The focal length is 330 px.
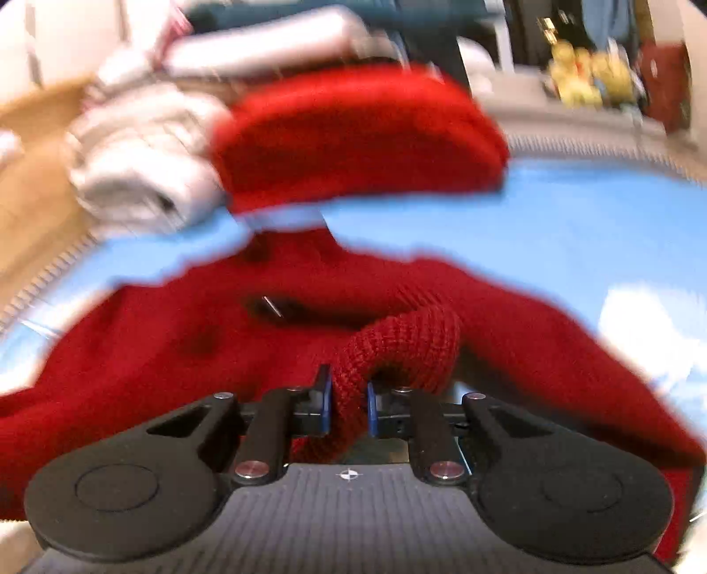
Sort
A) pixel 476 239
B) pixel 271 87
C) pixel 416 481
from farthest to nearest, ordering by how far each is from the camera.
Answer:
pixel 271 87 → pixel 476 239 → pixel 416 481

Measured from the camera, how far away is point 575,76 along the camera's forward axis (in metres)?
0.813

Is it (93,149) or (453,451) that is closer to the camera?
(453,451)

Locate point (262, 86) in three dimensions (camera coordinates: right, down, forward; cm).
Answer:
(-20.3, -48.5, 63.5)

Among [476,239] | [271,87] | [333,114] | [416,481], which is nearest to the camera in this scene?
[416,481]

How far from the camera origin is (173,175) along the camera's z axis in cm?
63.8

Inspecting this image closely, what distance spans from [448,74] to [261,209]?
553mm

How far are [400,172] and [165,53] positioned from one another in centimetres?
72.1

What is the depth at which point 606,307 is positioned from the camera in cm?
29.5

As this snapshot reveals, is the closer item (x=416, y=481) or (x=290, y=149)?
(x=416, y=481)

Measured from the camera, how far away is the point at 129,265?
0.627m

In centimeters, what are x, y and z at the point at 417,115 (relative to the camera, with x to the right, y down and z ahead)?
(12.0, -32.4, 52.1)

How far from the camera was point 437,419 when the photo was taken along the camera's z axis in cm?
7.9

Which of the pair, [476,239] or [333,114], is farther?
[333,114]

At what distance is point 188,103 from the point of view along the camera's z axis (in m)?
0.628

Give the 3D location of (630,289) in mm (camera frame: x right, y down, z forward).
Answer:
(353, -8, 306)

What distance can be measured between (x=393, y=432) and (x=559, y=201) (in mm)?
638

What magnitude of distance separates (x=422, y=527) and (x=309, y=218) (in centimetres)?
62.0

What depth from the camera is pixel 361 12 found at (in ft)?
1.892

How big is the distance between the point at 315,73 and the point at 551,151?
2.397ft

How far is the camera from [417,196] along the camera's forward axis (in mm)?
641

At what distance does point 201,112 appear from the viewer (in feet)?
2.071

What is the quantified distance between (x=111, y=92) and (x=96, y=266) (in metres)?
0.503
